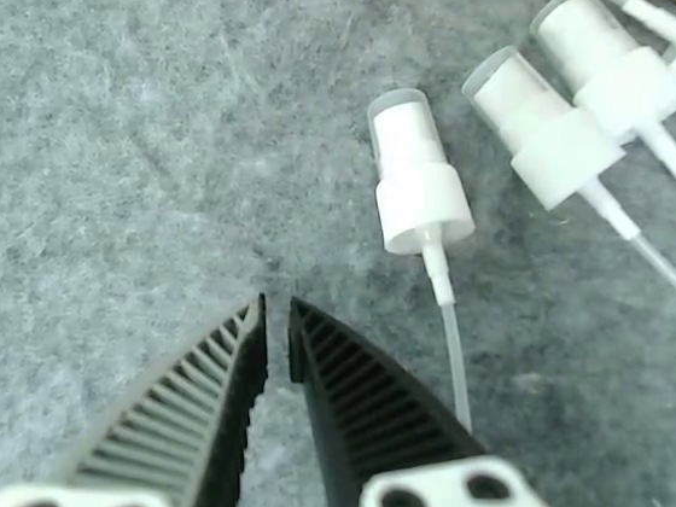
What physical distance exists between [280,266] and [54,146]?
7.5 centimetres

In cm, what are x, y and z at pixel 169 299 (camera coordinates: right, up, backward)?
(-4.5, -1.2, -14.4)

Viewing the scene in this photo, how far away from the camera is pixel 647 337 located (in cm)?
13.1

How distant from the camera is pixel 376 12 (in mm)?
152

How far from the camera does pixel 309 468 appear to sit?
0.437 feet

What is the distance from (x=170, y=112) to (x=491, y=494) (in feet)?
0.415

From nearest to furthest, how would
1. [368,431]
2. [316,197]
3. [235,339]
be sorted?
[368,431], [235,339], [316,197]

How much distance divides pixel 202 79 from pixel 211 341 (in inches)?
3.16

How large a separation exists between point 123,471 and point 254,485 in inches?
2.36

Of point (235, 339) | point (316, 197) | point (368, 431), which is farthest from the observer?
point (316, 197)

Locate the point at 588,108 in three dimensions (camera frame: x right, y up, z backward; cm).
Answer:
(5.6, 3.3, -12.5)

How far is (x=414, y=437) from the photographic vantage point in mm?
89

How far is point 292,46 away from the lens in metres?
0.153

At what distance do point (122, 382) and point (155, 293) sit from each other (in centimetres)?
2.4

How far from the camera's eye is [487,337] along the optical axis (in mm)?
134

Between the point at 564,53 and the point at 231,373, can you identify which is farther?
the point at 564,53

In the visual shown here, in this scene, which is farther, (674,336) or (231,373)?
(674,336)

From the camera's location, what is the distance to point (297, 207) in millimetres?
145

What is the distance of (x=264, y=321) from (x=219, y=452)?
0.043 m

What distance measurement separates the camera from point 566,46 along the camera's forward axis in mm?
132

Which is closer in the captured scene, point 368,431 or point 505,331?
point 368,431

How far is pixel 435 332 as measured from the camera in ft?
0.445

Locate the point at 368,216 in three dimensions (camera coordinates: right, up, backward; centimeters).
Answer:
(0.8, 1.0, -14.2)
